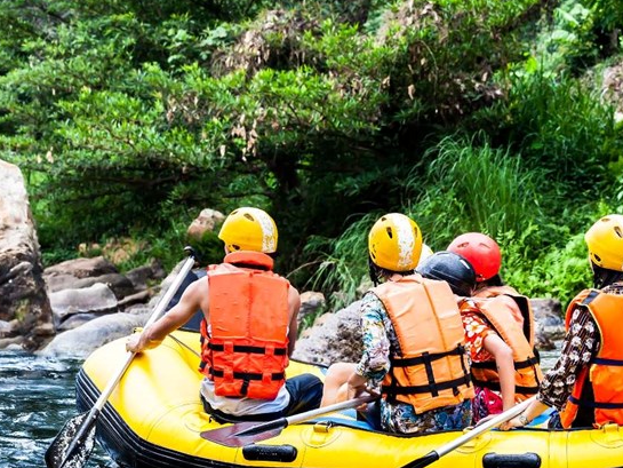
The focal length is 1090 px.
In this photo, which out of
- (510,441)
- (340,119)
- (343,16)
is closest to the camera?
(510,441)

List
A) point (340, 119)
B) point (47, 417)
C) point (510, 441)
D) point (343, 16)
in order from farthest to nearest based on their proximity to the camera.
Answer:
point (343, 16) → point (340, 119) → point (47, 417) → point (510, 441)

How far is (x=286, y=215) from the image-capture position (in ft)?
39.4

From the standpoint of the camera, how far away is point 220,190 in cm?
1244

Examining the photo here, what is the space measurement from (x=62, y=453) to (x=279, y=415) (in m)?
1.00

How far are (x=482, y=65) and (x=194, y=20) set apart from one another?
12.8 ft

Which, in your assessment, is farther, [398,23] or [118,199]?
[118,199]

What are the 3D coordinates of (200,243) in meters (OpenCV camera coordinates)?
(-1.35, 0.11, 13.29)

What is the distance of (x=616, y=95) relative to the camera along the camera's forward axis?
50.7 feet

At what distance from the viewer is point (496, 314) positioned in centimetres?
498

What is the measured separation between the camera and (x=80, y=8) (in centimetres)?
1319

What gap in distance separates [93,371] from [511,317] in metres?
2.21

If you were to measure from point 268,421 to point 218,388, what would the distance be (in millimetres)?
272

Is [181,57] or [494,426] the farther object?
[181,57]

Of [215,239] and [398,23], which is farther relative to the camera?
[215,239]

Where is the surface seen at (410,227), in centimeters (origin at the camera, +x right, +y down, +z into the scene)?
(42, -3, 470)

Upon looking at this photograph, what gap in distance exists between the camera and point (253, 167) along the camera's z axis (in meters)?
11.6

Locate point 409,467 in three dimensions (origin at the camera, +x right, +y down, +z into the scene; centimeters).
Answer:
(40, 95, 446)

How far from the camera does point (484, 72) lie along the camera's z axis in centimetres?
1091

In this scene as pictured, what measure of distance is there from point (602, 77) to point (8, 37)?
8.55 meters

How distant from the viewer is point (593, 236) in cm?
443

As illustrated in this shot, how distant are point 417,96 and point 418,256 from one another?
6.34 meters

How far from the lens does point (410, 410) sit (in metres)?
4.67
